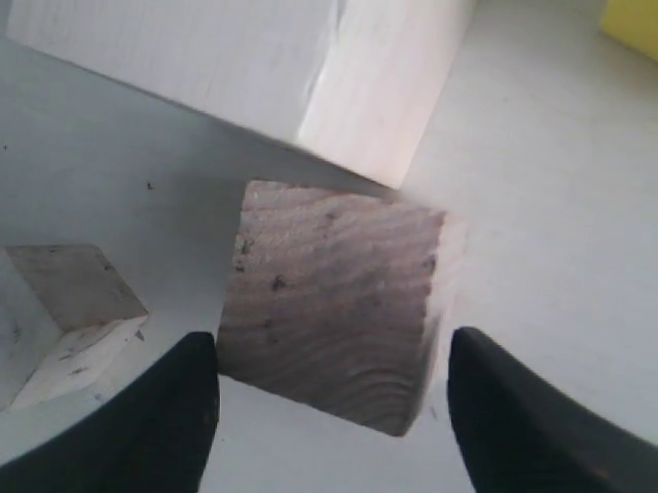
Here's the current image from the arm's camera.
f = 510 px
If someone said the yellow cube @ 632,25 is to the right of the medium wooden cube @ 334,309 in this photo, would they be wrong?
No
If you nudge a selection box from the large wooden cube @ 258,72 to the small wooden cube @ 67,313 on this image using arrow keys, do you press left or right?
Left
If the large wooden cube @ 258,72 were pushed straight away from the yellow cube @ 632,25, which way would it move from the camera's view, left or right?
Left
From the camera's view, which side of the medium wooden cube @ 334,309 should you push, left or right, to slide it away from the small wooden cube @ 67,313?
Left
